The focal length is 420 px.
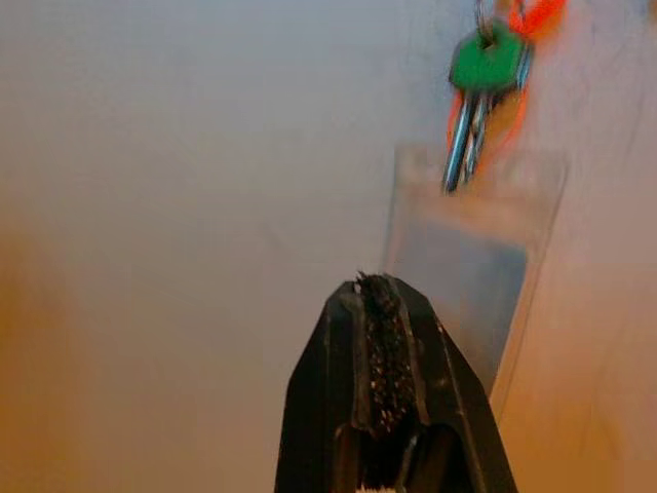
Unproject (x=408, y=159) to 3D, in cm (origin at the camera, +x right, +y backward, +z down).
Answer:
(2.6, -13.8, -2.7)

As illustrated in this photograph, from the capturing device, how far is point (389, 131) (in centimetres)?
14.0

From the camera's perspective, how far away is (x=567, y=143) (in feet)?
0.38

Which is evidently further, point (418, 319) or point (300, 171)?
point (300, 171)

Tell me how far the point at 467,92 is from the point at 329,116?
0.05m

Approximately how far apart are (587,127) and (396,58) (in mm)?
60

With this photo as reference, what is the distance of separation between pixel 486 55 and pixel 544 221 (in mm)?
50

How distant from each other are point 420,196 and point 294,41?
0.233 feet

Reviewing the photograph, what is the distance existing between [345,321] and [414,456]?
26mm

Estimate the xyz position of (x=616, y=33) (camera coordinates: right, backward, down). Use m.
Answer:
(0.075, -0.108, -0.054)

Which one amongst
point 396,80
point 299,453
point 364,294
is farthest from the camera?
point 396,80

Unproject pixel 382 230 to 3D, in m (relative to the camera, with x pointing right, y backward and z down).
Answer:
(0.019, -0.147, -0.004)

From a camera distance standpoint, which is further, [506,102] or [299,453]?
[506,102]

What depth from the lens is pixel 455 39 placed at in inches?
4.91

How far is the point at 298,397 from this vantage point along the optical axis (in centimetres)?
7.2

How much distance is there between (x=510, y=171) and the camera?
0.12m

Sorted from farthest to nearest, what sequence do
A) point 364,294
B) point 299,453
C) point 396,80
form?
1. point 396,80
2. point 364,294
3. point 299,453

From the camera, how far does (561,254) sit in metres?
0.12

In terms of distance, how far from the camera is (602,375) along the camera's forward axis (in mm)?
116

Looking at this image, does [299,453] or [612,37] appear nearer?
[299,453]

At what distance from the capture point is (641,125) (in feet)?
0.36

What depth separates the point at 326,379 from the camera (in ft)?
0.23
